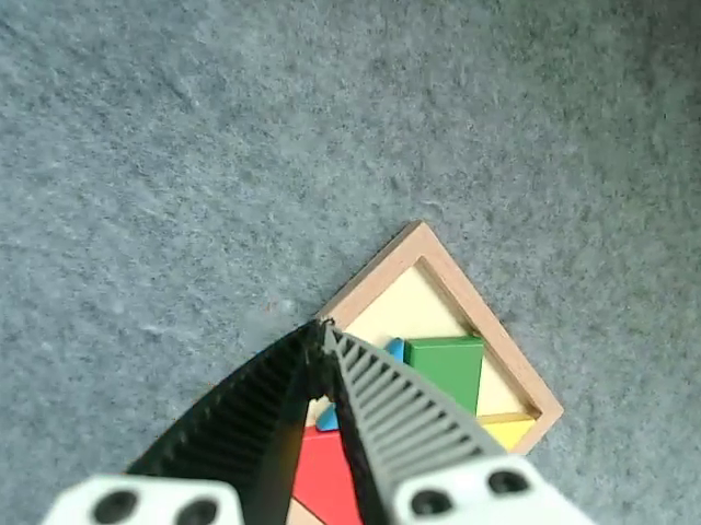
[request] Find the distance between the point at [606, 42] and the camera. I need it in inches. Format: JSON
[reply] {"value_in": 8.8}
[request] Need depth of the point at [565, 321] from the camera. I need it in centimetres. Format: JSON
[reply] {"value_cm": 24.0}
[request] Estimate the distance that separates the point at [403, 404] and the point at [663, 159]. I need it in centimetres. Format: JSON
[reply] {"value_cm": 22.3}
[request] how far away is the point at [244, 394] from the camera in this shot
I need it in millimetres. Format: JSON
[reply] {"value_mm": 101}
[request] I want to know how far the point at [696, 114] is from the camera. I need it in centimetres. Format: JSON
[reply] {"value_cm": 24.9}
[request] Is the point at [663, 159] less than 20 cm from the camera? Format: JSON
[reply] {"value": false}
